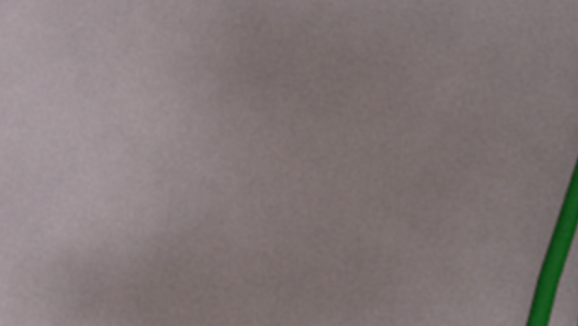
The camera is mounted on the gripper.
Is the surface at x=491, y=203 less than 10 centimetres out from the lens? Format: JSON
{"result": false}
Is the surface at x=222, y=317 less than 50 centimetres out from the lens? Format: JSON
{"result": true}
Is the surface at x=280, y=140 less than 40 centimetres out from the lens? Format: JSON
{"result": true}
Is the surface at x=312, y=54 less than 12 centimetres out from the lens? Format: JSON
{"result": false}
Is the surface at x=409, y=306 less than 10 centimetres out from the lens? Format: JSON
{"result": false}
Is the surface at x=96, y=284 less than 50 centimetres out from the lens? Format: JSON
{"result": true}
